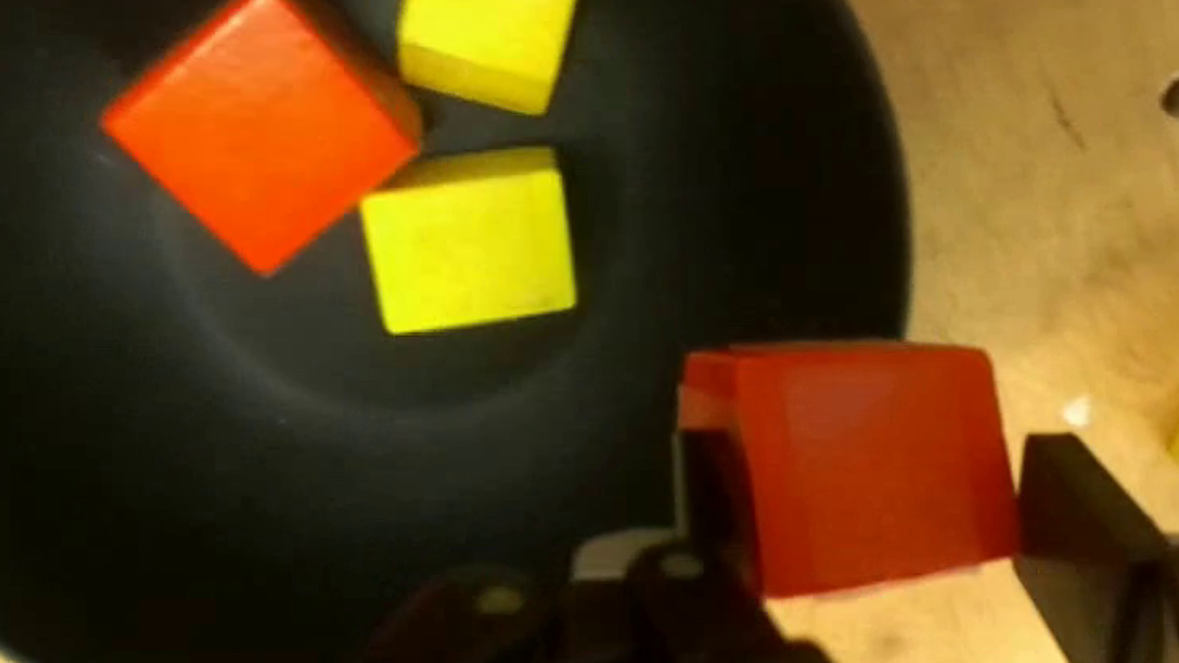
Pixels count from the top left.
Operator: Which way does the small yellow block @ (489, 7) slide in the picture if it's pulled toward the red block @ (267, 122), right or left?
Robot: left
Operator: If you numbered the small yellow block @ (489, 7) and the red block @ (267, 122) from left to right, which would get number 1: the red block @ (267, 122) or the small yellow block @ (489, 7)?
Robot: the red block
